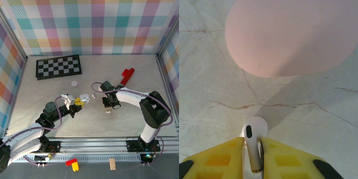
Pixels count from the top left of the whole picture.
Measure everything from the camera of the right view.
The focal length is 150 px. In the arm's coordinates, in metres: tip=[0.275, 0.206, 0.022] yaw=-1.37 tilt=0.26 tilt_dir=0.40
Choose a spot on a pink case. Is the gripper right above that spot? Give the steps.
Pink case: at (293, 37)
Spot straight below the gripper: (252, 145)
Error right in the image: about 0.019 m
Error up in the image: about 0.062 m
Image right, in the arm's axes = (cos(yaw), sin(yaw)) = (cos(-1.37), sin(-1.37)) = (0.199, -0.980)
Image up, in the arm's axes = (-sin(yaw), cos(yaw)) = (0.980, 0.199)
Move = error right * image right + error up * image up = 0.019 * (0.199, -0.980) + 0.062 * (0.980, 0.199) = (0.065, -0.006) m
Goal = tip + move = (0.275, 0.206) + (0.065, -0.006) = (0.340, 0.200) m
Distance to move = sqrt(0.065^2 + (-0.006)^2) = 0.065 m
Lined up (within 0.02 m)? 0.065 >= 0.02, so no
